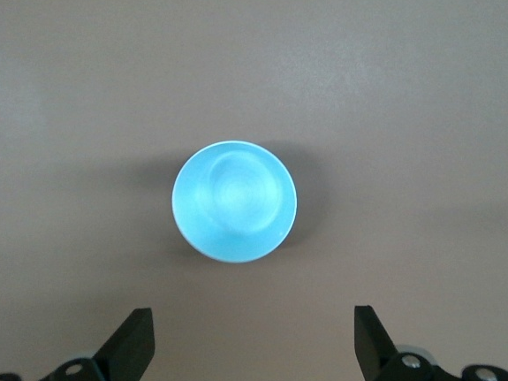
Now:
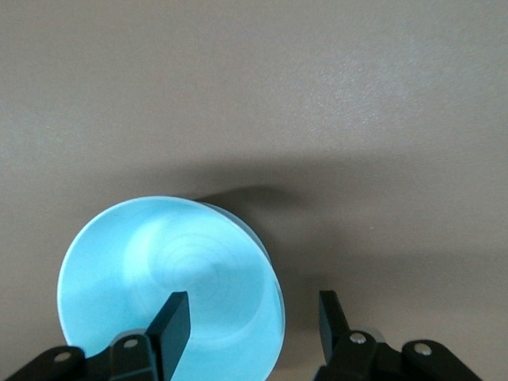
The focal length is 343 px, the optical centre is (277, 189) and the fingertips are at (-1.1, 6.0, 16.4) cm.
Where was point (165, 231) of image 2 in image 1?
[222, 165]
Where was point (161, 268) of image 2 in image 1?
[217, 189]
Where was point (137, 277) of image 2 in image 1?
[203, 194]
